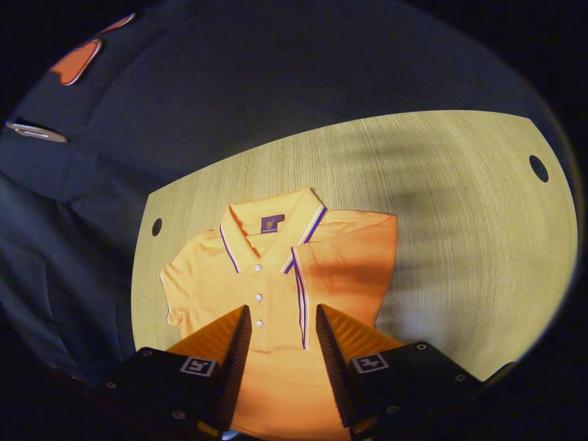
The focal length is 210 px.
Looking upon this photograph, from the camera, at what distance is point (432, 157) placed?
8.59 inches

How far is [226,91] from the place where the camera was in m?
0.21

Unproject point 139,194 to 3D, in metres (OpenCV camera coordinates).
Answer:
(-0.494, -0.099, 0.512)

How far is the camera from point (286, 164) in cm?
32.2

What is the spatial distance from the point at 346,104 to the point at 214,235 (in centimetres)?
31.9

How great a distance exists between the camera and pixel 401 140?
0.25m

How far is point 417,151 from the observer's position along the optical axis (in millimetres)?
231

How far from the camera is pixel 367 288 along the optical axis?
0.20 meters

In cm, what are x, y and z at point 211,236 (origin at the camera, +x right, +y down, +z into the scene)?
(-13.9, 3.0, 32.1)

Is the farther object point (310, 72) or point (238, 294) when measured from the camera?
point (238, 294)

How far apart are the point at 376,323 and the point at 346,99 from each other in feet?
1.08

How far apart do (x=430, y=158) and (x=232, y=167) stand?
0.35 m

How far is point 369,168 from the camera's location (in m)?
0.26

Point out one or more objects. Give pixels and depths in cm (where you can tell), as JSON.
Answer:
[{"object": "wooden table", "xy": [471, 231]}, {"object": "orange polo shirt", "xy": [276, 275], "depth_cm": 25.2}]

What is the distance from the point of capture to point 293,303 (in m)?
0.23

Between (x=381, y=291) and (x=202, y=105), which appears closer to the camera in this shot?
(x=381, y=291)

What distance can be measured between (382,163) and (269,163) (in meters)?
0.19

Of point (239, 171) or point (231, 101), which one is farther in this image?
point (239, 171)
